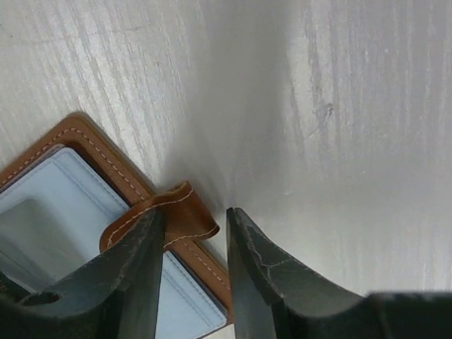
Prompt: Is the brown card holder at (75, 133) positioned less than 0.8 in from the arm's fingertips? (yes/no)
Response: no

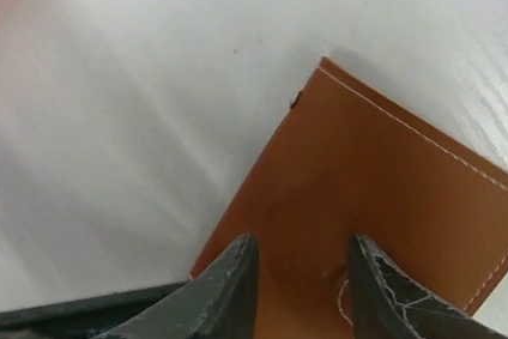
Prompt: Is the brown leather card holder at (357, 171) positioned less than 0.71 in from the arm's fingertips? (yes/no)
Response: no

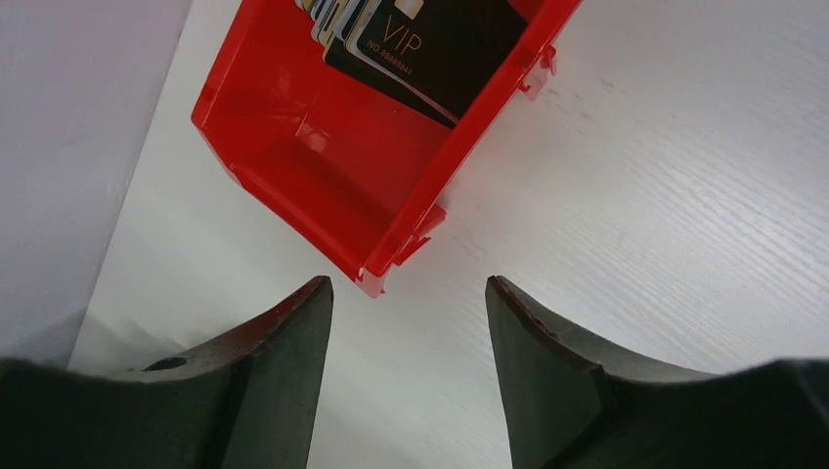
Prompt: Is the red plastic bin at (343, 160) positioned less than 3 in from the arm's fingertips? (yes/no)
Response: no

